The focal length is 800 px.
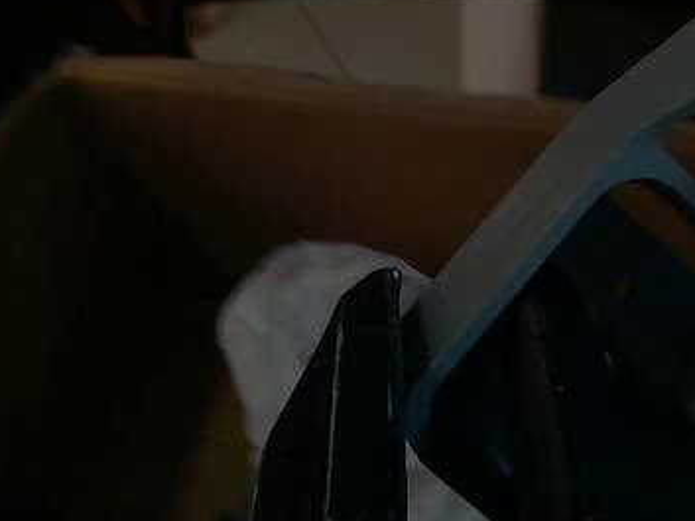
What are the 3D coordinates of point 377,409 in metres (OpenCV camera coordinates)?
(0.003, 0.014, 0.079)

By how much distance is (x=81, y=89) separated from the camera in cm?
38.2

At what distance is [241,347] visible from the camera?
327 mm

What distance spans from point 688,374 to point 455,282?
0.116 ft

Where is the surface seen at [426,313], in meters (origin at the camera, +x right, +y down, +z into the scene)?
(0.010, 0.006, 0.102)

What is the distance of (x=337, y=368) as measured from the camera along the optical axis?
0.085 metres

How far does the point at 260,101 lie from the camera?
36.0 cm

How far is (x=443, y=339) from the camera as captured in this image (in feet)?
0.310

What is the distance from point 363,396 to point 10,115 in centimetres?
33.9

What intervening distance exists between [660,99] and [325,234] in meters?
0.328

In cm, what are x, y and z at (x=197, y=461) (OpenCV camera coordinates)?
(-7.7, 10.2, 43.6)

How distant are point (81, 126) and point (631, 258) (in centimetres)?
33.5

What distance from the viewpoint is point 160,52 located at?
464mm

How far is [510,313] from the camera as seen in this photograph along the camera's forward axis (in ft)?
0.318

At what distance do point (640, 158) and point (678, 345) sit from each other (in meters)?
0.033

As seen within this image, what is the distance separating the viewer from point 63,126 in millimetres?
386

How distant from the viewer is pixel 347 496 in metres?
0.070
